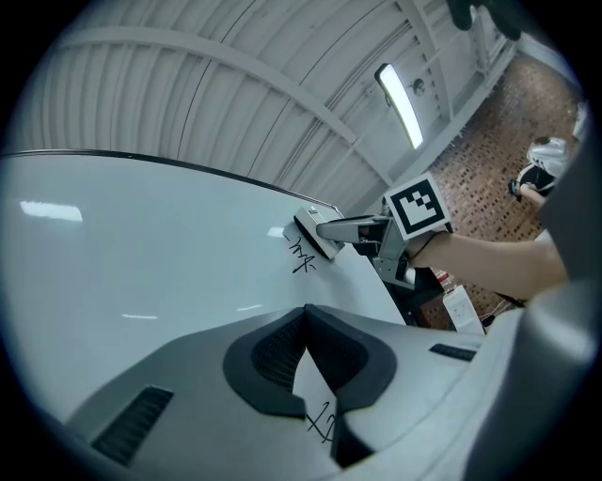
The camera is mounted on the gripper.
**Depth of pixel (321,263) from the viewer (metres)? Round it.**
0.24 metres

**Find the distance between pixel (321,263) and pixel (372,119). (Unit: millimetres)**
1589 millimetres

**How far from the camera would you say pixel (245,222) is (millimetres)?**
199 millimetres

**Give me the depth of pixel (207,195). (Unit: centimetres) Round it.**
19 centimetres

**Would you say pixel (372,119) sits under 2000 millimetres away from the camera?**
Yes

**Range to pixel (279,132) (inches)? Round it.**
40 inches

